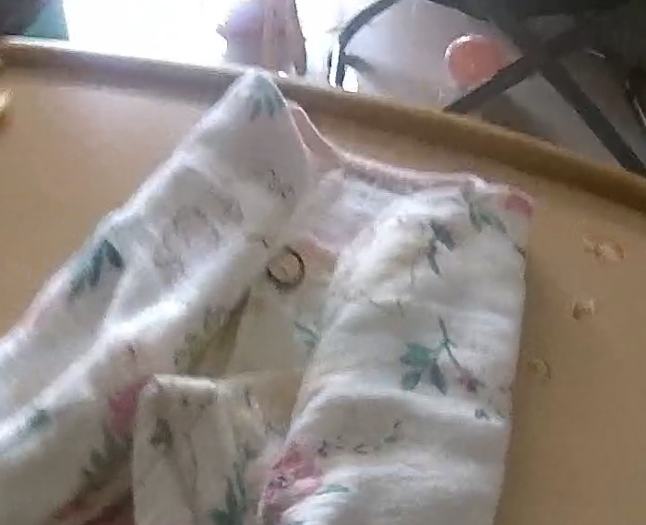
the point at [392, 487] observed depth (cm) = 17
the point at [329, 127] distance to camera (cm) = 32
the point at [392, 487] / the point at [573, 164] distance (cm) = 19
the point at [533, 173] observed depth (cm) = 30
